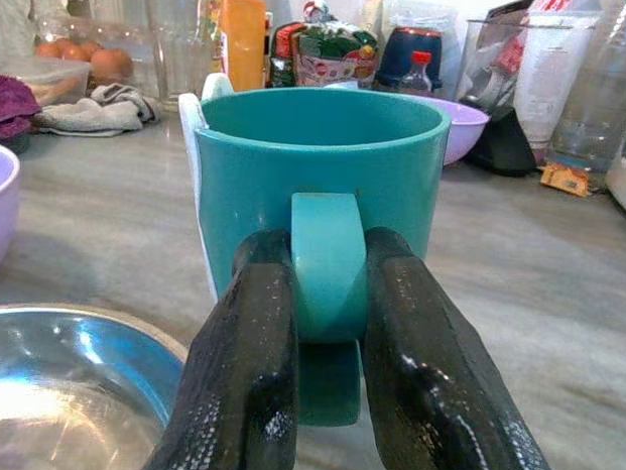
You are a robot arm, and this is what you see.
Query: Which is further off, the spot at (606, 419) or the spot at (46, 259)?
Result: The spot at (46, 259) is further away.
Query: Which one's nearer, the spot at (91, 225) or the spot at (126, 336)?
Result: The spot at (126, 336), it seems.
Query: Say the depth of the spot at (304, 55). Answer in centimeters. No need to be exact.
Result: 49 cm from the camera.
Query: Camera distance of the spot at (15, 139) in centimeters? No need to be exact.
Result: It's 39 cm away.
Query: How far do you reckon the spot at (126, 336) is from the spot at (350, 160) in centimeters? No need to be exact.
Result: Somewhere around 12 cm.
Query: distance from the spot at (15, 139) to the spot at (91, 225) in centimeters? No need to be exact.
Result: 19 cm or so.
